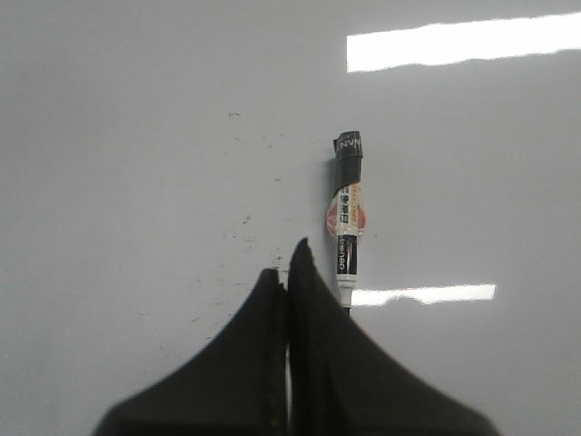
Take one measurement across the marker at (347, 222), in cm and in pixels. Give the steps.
True size ≈ 2.8 cm
Opposite edges: (327, 222), (364, 222)
Size in the image = 364 − 327 = 37 px
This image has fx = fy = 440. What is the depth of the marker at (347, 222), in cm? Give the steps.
Depth = focal length × true size ÷ size in the image = 440 × 2.8 ÷ 37 = 33.3 cm
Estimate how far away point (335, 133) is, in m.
0.369
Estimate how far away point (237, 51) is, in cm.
39.3
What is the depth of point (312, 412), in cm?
7.5
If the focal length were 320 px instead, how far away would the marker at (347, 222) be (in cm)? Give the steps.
Depth = focal length × true size ÷ size in the image = 320 × 2.8 ÷ 37 = 24.2 cm
